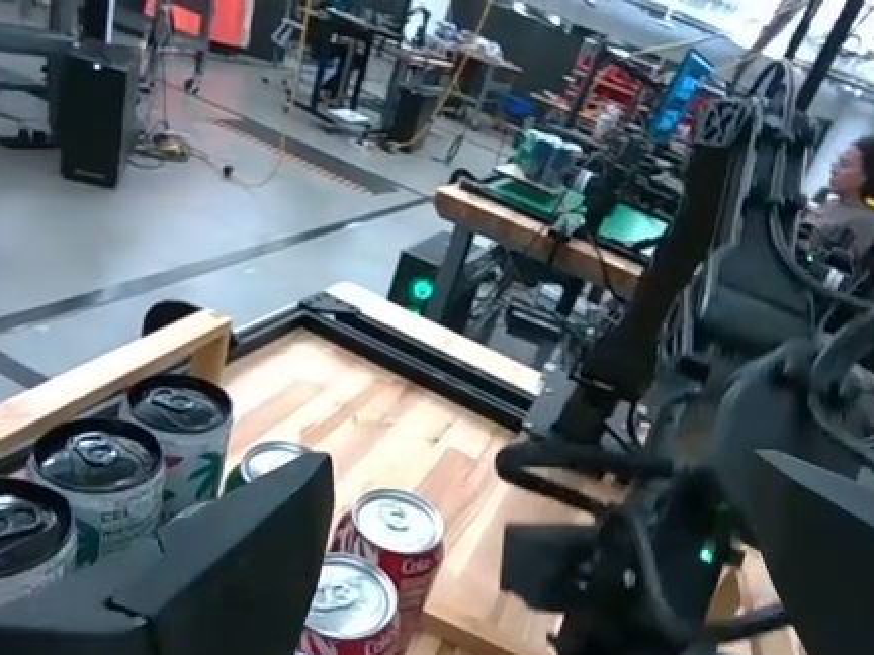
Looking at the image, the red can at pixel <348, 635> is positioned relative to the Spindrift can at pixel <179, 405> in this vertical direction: down.
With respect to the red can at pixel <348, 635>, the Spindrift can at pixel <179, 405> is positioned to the left in the frame.
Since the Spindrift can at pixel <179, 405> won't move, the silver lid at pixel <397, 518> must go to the left in the image to meet it.
